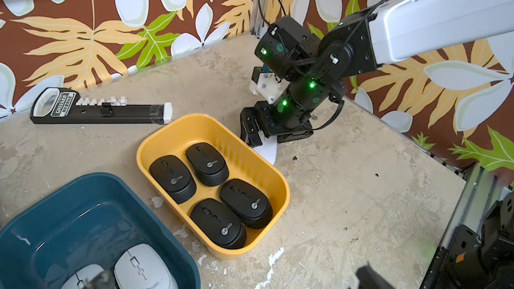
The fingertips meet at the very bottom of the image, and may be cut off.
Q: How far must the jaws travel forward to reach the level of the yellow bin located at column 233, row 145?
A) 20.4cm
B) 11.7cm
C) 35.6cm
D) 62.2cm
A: C
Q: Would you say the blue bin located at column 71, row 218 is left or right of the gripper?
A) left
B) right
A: A
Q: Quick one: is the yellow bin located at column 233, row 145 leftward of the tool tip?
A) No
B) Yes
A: B
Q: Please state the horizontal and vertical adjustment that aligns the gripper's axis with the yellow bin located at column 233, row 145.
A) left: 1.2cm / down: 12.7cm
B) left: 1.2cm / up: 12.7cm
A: A
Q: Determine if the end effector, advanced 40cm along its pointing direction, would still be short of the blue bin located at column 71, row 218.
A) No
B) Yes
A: A
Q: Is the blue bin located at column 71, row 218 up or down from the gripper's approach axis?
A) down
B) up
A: A
